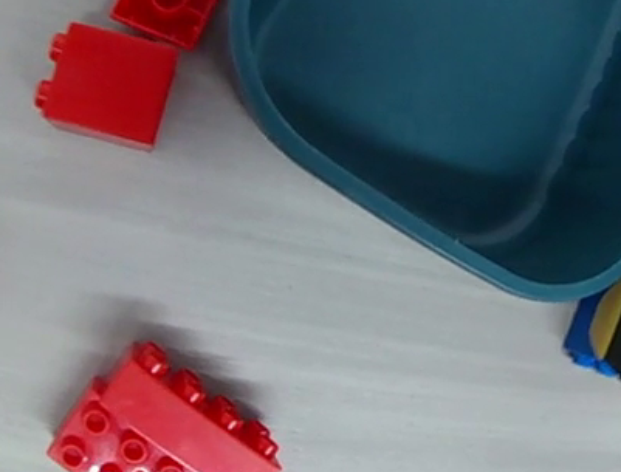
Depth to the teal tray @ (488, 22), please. 0.257 meters
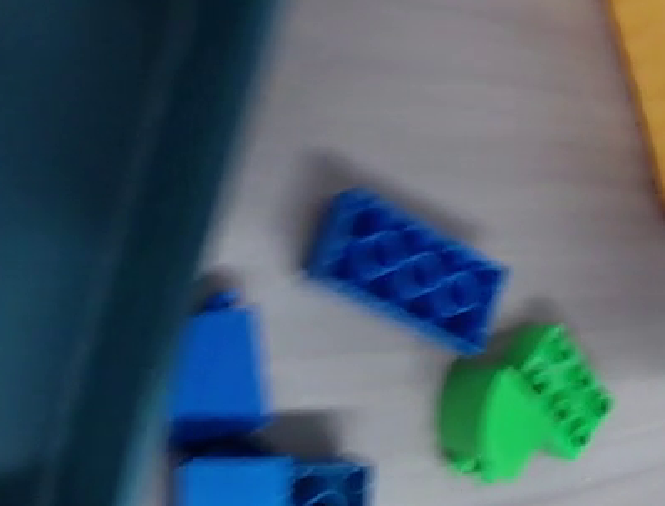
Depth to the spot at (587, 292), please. 0.291 meters
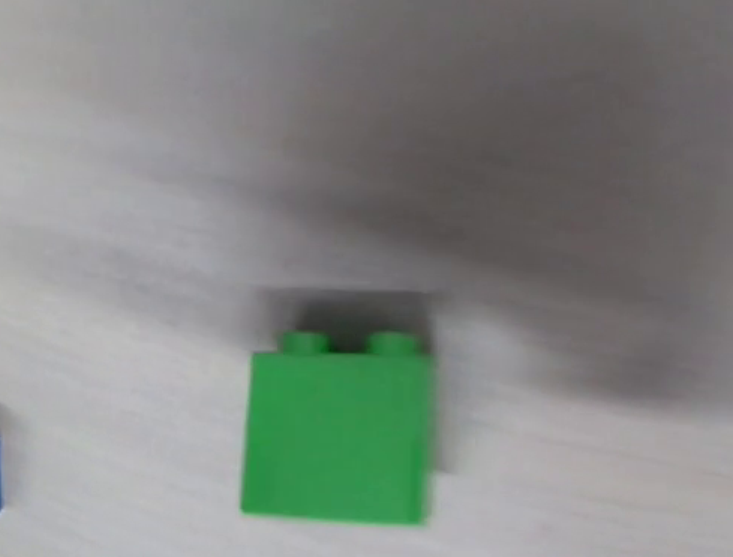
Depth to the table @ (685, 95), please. 0.088 meters
